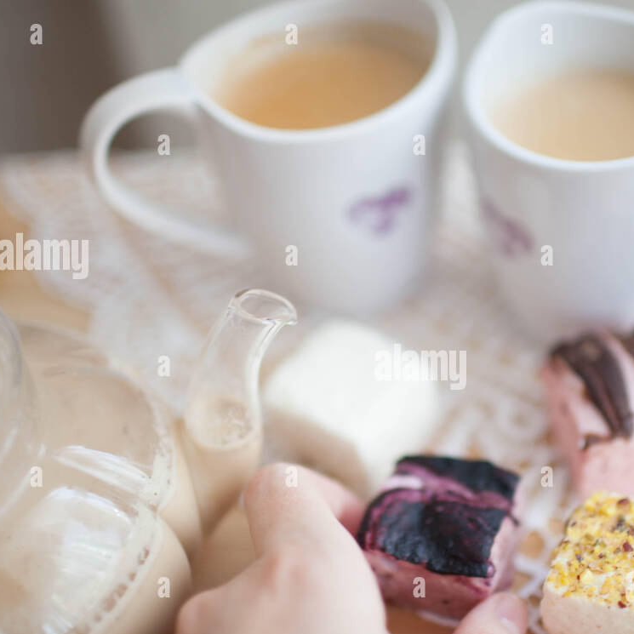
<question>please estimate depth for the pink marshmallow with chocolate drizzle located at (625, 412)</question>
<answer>It's about 29.5 cm away.</answer>
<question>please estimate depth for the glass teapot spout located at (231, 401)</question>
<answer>It's about 28.3 cm away.</answer>
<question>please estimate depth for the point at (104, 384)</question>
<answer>It's about 27.2 cm away.</answer>
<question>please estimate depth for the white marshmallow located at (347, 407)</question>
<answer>It's about 30.3 cm away.</answer>
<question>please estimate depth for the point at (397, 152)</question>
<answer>It's about 31.1 cm away.</answer>
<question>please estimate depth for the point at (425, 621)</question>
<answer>It's about 28.8 cm away.</answer>
